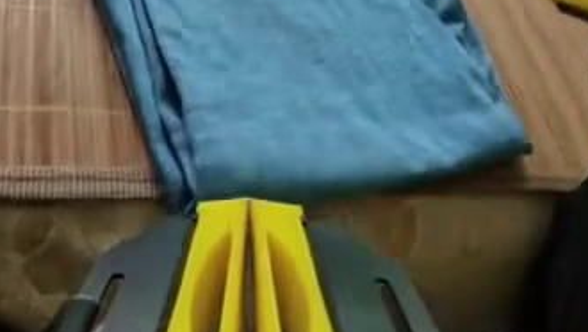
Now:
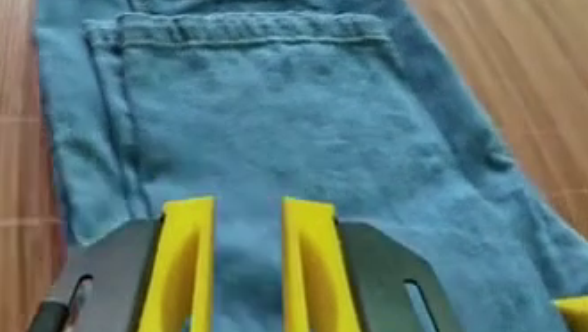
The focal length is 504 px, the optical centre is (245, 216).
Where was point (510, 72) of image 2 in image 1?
out of view
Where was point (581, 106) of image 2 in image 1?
out of view
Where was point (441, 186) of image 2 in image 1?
out of view
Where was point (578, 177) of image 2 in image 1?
out of view
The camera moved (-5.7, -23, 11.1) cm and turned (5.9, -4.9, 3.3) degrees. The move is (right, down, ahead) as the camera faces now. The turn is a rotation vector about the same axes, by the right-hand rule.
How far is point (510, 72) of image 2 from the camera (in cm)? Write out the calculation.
Same point in image 1: out of view, so can't triangulate
Depth ≈ 38.1 cm
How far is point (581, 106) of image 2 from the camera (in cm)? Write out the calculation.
Same point in image 1: out of view, so can't triangulate
Depth ≈ 40.4 cm
